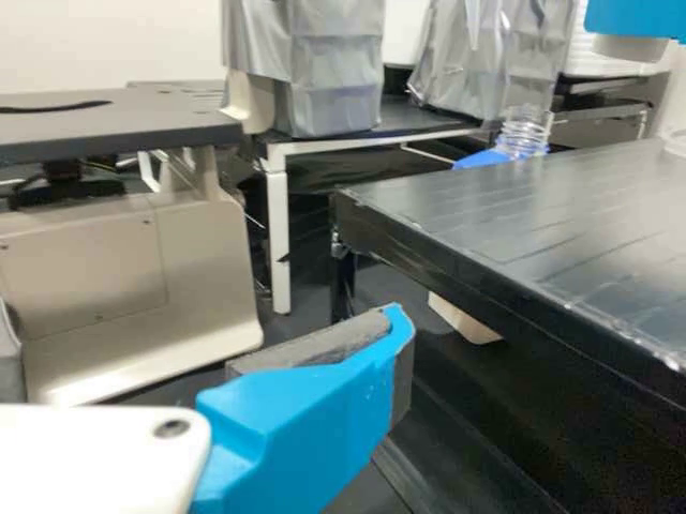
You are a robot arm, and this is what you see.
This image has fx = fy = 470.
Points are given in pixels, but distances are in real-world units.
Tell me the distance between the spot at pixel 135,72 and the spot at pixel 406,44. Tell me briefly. approx 0.484 m
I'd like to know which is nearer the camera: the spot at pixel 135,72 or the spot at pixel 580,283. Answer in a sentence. The spot at pixel 580,283 is nearer the lens.
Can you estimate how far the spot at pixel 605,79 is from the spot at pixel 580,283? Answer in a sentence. It comes to 0.493 m.
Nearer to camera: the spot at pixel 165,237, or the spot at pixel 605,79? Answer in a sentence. It looks like the spot at pixel 165,237 is nearer.
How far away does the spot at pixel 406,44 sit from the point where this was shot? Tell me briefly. Maybe 0.575 m.
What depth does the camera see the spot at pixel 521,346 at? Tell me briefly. Estimated at 0.172 m.
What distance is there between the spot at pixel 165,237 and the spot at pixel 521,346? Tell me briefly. Around 0.243 m.
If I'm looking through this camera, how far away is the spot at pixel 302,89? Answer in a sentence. It's 0.349 m away.
